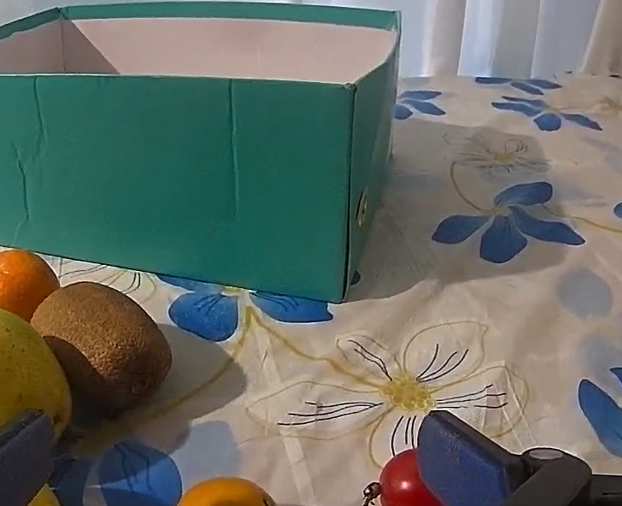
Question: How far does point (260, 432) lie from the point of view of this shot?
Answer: 23.1cm

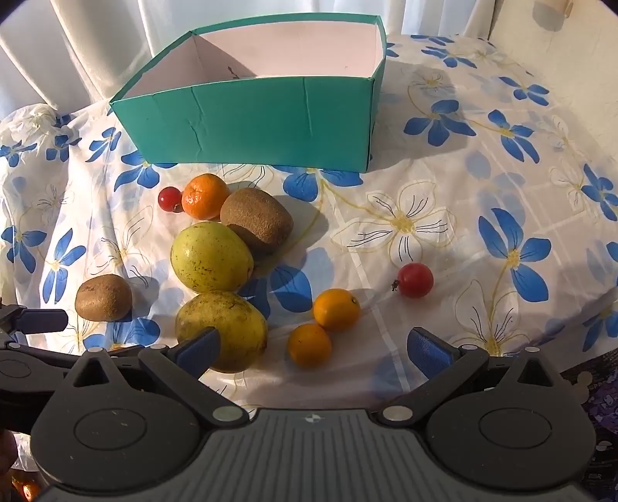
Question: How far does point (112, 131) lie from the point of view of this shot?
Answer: 38.1cm

